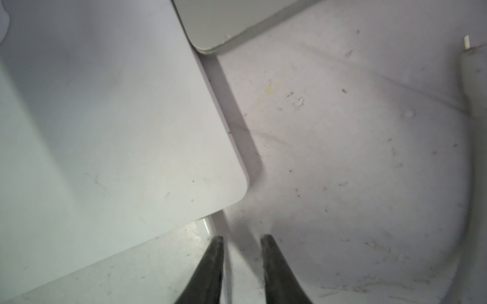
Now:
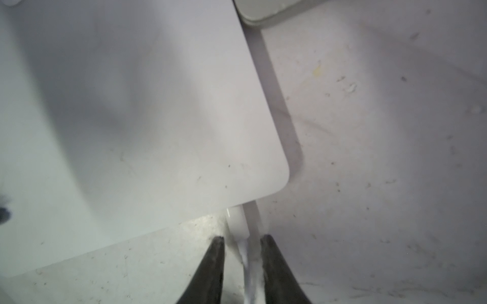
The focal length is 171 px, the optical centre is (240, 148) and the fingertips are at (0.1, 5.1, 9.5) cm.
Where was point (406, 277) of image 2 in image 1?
[368, 272]
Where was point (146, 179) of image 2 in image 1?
[119, 199]
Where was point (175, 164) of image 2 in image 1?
[145, 182]
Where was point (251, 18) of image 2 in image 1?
[203, 48]
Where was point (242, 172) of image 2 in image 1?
[205, 186]
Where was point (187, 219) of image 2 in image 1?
[162, 233]
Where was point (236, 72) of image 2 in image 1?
[194, 96]
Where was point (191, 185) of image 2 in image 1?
[161, 201]
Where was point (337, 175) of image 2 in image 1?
[296, 182]
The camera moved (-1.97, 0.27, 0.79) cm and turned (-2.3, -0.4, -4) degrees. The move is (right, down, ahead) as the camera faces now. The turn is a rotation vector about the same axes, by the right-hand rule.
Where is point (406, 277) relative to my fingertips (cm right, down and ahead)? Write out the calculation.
In image 1: (368, 272)
Lens distortion: small
With the camera's turn undone = (368, 272) rotated by (2.3, 0.4, 4) degrees = (358, 271)
Disparity in x = 358 - 406 = -48 px
Pixels from centre = 358 - 240 = 118 px
Depth = (focal length · move right - pixels from centre · move ahead) / disparity = (171 · (-1.97) - 118 · 0.79) / (-48) = (-336.87 - 93.22) / (-48) = -430.09 / (-48) = 9.0 cm
Right of the camera ≈ 8.7 cm
Down from the camera ≈ 6.3 cm
Offset = (right, down, depth) - fingertips = (8.7, 6.3, 9.0) - (0.1, 5.1, 9.5) = (8.6, 1.2, -0.5) cm
Would closing now pinch that exact spot? no
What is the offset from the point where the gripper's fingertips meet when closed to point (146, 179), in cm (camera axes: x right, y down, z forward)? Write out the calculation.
In image 1: (119, 199)
Lens distortion: small
With the camera's turn undone = (119, 199) rotated by (2.3, 0.4, 4) degrees = (119, 183)
Disparity in x = 119 - 146 = -27 px
Pixels from centre = 119 - 240 = -121 px
Depth = (focal length · move right - pixels from centre · move ahead) / disparity = (171 · (-1.97) - (-121) · 0.79) / (-27) = (-336.87 - (-95.59)) / (-27) = -241.28 / (-27) = 8.9 cm
Right of the camera = (x - centre x) · depth / focal length = (146 - 240) · 8.9 / 171 = -4.9 cm
Down from the camera = (y - centre y) · depth / focal length = (179 - 148) · 8.9 / 171 = 1.6 cm
Offset = (right, down, depth) - fingertips = (-4.9, 1.6, 8.9) - (0.1, 5.1, 9.5) = (-5.0, -3.5, -0.6) cm
Would closing now pinch that exact spot? no
